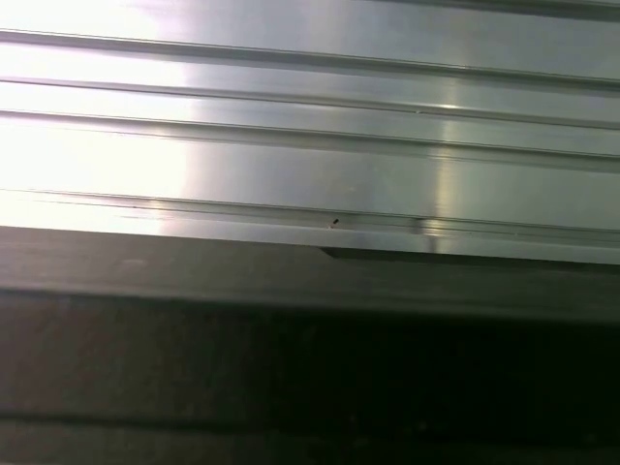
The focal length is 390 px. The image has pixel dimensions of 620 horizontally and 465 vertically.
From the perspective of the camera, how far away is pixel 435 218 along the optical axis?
0.693ft

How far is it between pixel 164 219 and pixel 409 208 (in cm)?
13.3

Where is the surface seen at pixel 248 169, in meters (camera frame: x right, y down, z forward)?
(-0.032, -0.037, 0.205)

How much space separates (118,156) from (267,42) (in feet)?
0.321

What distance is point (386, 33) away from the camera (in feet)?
0.648

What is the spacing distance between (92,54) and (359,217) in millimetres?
161

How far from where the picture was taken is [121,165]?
0.202 meters

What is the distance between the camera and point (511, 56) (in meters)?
0.200

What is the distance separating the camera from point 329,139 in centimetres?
20.5

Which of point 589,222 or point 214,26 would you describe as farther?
point 589,222

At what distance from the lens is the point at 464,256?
209 millimetres

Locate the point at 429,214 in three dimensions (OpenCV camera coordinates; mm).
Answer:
(66, -13, 211)

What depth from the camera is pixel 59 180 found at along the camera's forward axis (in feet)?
0.660

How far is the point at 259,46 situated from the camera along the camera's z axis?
0.194 m

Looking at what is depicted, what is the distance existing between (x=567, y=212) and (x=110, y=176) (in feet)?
0.823

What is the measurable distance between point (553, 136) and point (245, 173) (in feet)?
0.552

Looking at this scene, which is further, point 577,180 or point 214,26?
point 577,180

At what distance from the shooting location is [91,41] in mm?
191

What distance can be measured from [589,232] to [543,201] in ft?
0.106

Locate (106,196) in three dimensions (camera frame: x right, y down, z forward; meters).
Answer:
(-0.109, -0.022, 0.204)
